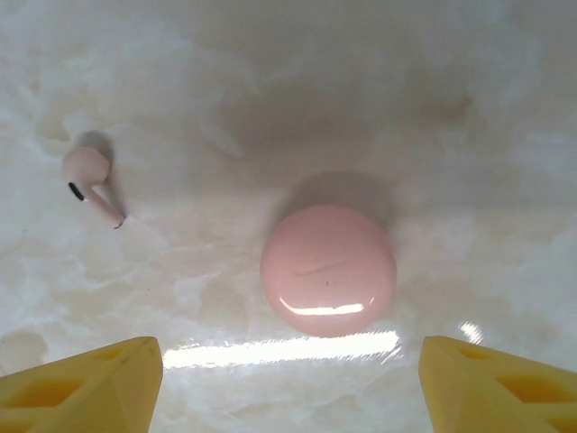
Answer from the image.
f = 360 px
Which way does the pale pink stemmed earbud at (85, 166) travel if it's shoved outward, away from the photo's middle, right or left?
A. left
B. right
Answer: A
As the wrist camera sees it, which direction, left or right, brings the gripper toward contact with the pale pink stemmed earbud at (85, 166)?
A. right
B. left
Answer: B
